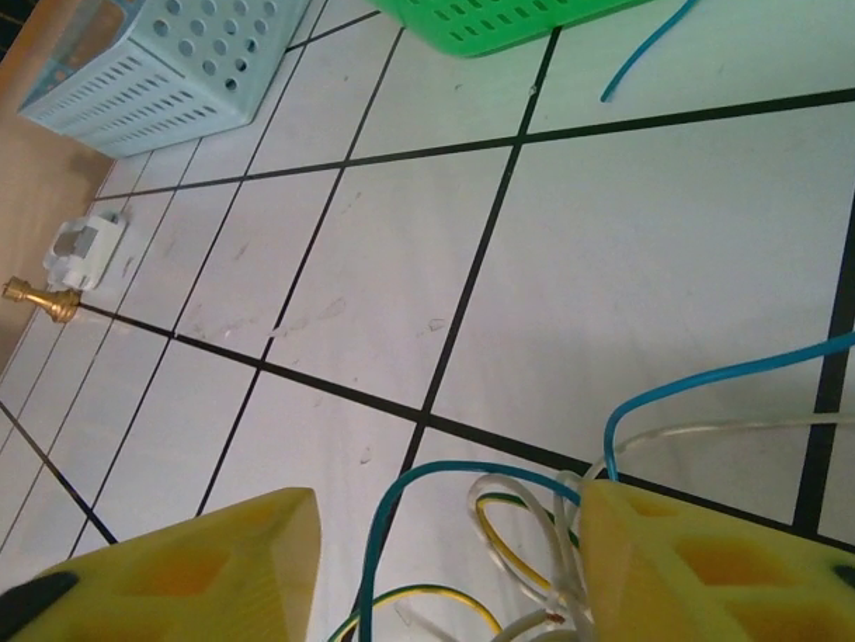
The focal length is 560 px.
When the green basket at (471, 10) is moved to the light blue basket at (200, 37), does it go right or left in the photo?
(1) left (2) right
(1) left
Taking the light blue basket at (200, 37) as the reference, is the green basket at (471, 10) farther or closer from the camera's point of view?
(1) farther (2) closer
(2) closer
